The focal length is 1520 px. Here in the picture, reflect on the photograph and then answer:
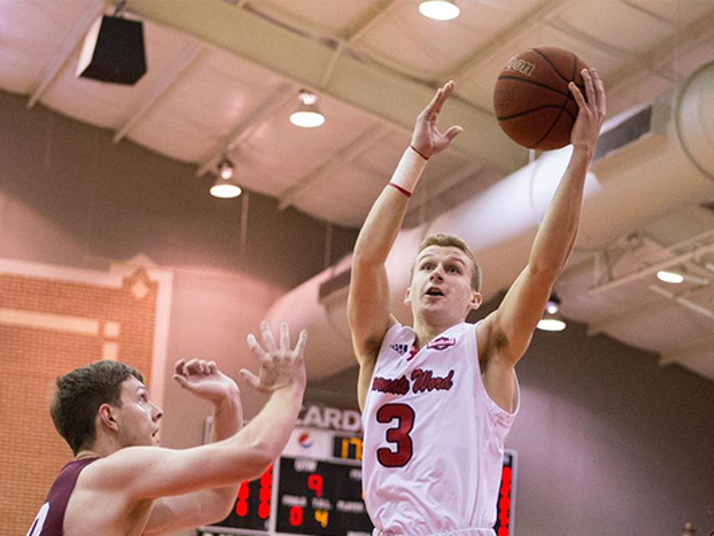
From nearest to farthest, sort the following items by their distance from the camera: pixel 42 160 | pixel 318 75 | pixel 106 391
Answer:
1. pixel 106 391
2. pixel 318 75
3. pixel 42 160

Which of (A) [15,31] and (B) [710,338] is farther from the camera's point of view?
(B) [710,338]

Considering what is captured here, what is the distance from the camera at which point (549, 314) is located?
738 inches

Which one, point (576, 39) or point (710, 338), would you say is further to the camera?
point (710, 338)

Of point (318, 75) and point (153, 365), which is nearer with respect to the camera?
point (318, 75)

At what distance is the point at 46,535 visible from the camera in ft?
14.3

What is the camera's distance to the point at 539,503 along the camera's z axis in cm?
1957

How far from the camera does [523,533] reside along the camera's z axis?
63.3ft

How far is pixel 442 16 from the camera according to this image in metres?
12.5

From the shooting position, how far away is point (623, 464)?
67.0 ft

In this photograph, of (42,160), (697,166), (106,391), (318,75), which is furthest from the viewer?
(42,160)

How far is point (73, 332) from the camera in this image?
686 inches

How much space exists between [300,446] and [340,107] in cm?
384

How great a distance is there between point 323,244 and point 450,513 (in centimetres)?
1428

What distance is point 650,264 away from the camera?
16.3 metres

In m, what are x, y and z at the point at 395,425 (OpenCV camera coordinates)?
(0.13, 0.52, 5.05)

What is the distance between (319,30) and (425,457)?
32.5ft

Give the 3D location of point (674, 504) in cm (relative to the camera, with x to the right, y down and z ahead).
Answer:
(434, 323, 2066)

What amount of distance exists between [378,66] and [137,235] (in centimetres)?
463

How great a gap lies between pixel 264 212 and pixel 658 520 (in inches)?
270

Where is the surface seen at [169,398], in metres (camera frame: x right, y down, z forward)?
(-2.19, 1.52, 17.75)

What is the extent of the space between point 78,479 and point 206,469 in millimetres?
456

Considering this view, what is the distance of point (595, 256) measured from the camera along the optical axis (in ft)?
56.7
